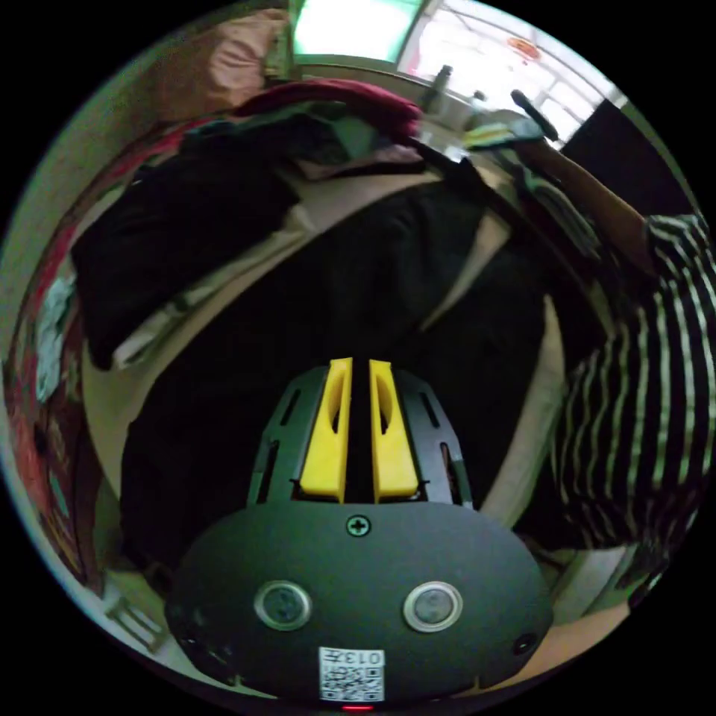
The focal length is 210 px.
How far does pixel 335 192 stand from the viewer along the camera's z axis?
14.56 inches

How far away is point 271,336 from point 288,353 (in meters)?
0.03

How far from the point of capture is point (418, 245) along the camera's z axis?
341mm

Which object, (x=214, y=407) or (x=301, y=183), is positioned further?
(x=301, y=183)

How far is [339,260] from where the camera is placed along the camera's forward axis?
0.31 metres

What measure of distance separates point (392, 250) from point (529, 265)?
395 millimetres

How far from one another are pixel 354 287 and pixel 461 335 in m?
0.20

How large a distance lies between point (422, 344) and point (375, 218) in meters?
0.25

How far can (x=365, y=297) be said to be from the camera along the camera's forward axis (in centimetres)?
31.0

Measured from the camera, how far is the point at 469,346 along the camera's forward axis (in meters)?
0.33

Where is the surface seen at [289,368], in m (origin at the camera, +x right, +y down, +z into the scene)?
(-0.101, 0.007, 0.281)

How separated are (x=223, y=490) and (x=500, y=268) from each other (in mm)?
668

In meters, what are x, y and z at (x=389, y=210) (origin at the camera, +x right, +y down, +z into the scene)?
(0.053, -0.300, 0.349)

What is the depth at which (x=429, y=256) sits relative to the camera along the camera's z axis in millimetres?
344

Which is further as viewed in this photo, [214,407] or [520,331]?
[520,331]

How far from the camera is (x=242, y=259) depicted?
30.0 centimetres

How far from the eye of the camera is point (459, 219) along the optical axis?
14.93 inches

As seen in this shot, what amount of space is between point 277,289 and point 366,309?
0.14 meters

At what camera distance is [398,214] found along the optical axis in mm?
347

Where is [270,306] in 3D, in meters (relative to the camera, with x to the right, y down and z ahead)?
(-0.135, -0.084, 0.285)
